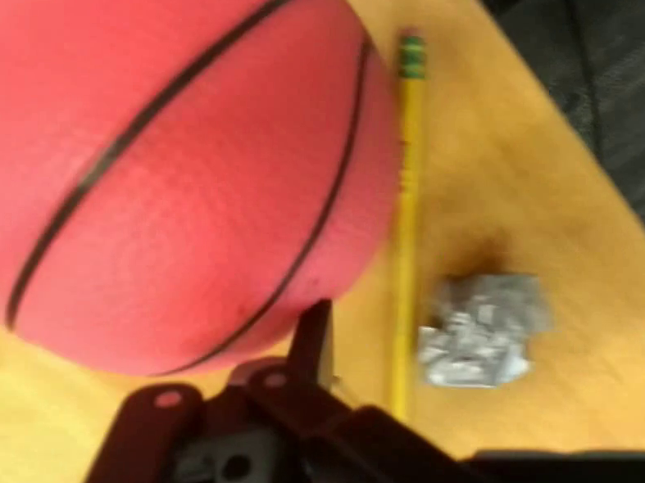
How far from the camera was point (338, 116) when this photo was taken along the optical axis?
13.0 centimetres

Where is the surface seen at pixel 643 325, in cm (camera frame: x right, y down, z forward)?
(14.1, 3.7, 25.3)

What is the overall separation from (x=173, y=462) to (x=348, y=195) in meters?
0.07

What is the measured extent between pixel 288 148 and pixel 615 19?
3.664ft

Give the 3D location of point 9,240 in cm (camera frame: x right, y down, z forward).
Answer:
(-5.8, 0.0, 11.8)

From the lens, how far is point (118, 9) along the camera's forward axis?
110 millimetres

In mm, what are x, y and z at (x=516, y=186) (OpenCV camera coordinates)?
(77, -22, 233)

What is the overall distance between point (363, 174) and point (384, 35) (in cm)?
9.8

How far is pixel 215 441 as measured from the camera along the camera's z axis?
112 millimetres

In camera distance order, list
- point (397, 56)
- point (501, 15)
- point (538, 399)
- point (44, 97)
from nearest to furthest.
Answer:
point (44, 97) → point (397, 56) → point (538, 399) → point (501, 15)

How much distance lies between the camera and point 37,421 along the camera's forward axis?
10.71 inches

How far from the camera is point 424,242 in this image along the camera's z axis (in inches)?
9.53

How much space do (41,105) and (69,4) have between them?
1.8cm

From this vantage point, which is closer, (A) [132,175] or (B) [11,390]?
(A) [132,175]

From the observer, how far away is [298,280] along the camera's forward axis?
0.14 m

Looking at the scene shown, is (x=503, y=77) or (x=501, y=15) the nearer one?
(x=503, y=77)

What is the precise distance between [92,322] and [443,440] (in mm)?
195

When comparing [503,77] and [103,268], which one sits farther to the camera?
[503,77]

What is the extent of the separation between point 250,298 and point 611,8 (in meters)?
1.12

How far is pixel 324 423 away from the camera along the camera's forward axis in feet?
0.32

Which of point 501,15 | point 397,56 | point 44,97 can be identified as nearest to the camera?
point 44,97

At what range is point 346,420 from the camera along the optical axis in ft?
0.31

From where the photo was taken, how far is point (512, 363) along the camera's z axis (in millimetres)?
233
